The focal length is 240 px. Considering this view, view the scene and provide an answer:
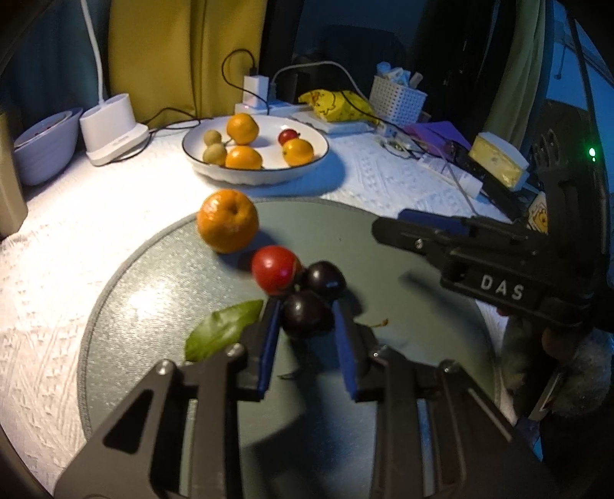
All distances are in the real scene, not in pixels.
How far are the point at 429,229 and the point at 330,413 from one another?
0.390 ft

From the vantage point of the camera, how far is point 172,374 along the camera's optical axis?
0.203 ft

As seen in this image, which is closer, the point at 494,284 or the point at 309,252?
the point at 494,284

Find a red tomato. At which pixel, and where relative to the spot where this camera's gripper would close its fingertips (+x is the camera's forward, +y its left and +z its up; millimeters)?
(275, 270), offset (2, 17, 22)

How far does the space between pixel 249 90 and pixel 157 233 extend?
1.035ft

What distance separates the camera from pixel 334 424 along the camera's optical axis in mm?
101

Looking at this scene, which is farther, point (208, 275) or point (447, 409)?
point (208, 275)

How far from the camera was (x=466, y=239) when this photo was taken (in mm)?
100

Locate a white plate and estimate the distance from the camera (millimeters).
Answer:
(272, 174), 208 millimeters

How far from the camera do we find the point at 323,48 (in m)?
0.44

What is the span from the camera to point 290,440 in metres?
0.09

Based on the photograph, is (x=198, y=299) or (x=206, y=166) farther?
(x=206, y=166)

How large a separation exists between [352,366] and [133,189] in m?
0.26

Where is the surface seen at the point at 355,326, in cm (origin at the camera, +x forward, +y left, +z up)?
(9.5, -2.2, -3.4)

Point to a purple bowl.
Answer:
(42, 154)

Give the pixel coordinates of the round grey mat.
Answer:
(382, 250)

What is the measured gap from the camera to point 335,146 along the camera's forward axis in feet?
1.10

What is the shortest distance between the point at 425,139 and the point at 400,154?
0.08 meters

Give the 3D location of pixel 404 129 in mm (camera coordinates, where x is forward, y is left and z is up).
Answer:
(406, -204, 243)

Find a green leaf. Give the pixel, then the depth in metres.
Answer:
(220,332), 0.122 metres

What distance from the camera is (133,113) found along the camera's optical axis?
0.27 meters

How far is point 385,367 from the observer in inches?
2.71
